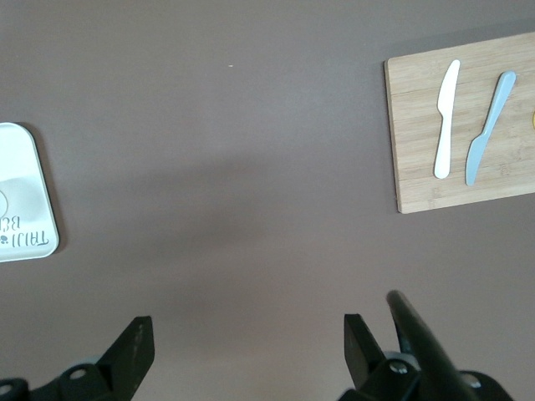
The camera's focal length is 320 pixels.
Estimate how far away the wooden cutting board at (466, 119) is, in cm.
48.1
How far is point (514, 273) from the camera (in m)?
0.55
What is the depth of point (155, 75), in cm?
48.6
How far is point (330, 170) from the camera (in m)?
0.52
